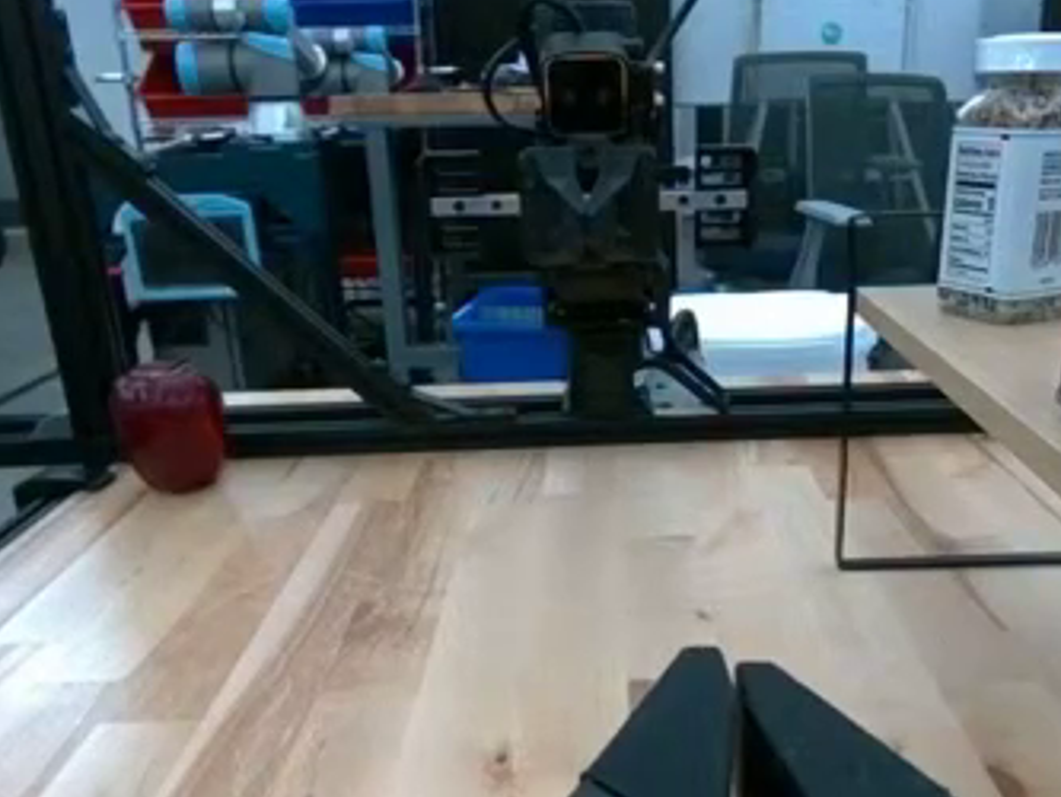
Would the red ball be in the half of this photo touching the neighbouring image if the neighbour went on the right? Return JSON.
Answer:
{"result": "no"}
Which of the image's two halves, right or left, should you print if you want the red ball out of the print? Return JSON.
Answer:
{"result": "right"}
